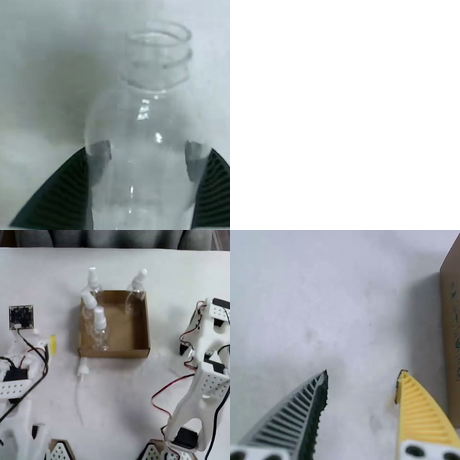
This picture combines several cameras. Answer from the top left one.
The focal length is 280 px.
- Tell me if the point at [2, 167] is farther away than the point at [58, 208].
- yes
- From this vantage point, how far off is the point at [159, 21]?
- Around 105 millimeters.
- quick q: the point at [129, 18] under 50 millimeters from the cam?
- no
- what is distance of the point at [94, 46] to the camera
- Estimated at 112 millimeters.
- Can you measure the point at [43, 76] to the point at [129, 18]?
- Best guess: 44 millimeters.
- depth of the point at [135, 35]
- Around 109 millimeters.
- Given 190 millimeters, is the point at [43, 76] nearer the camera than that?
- yes
